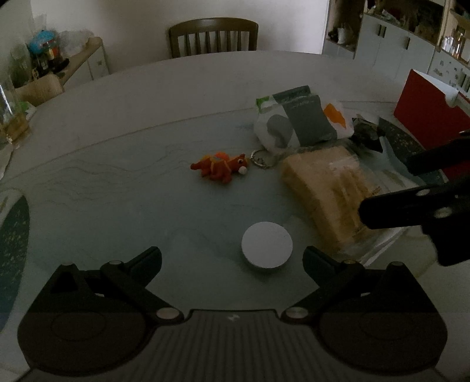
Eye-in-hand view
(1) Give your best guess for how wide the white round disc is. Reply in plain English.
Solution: The width of the white round disc is 38 mm.
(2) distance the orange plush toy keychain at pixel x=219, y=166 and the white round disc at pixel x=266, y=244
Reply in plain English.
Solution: Going straight from the orange plush toy keychain at pixel x=219, y=166 to the white round disc at pixel x=266, y=244 covers 88 mm.
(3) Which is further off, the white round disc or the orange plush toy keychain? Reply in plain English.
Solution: Between the white round disc and the orange plush toy keychain, the object deeper in the scene is the orange plush toy keychain.
